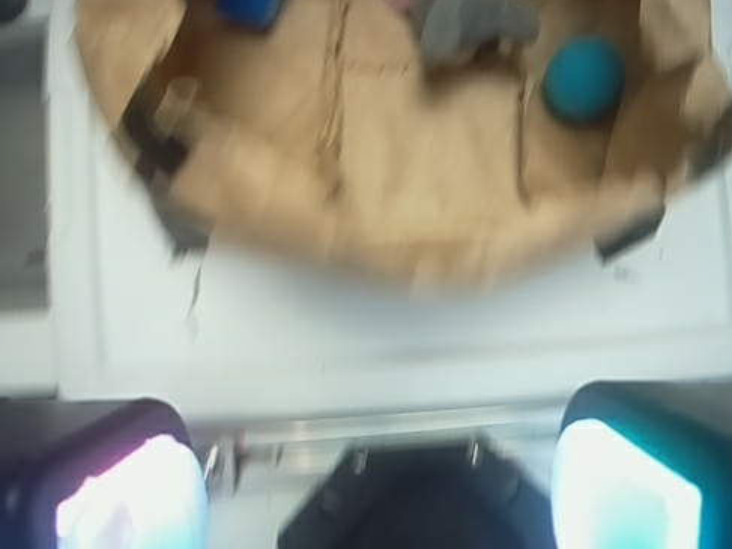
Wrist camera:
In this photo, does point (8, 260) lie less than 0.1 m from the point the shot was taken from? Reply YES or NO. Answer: NO
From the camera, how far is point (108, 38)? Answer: 0.175 m
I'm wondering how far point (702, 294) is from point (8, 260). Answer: 0.403 m
